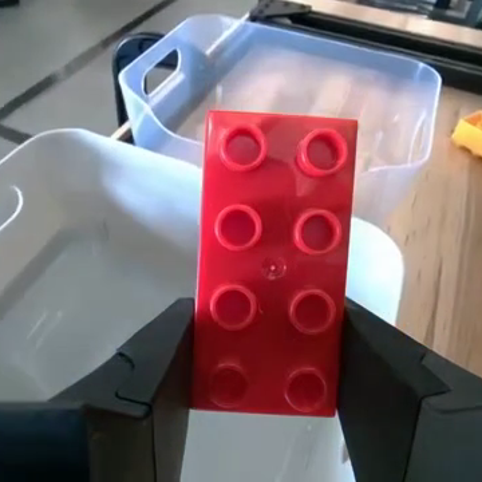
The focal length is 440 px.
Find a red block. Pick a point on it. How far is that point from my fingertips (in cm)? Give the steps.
Where the fingertips would meet: at (261, 320), depth ≈ 11.0 cm
Red block: at (279, 159), depth ≈ 9.0 cm
Ahead = object depth - fingertip depth = 9.0 - 11.0 = -2.0 cm
Right of the fingertips ≈ 0.2 cm
Down from the fingertips ≈ -3.7 cm
Distance = √(ahead² + right² + down²) = √((-2.0)² + 0.2² + (-3.7)²) = 4.2 cm
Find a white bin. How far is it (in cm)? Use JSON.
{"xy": [6, 296], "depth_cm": 23.5}
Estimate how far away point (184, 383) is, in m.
0.084
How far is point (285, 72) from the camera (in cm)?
41.3
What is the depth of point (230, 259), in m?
0.091
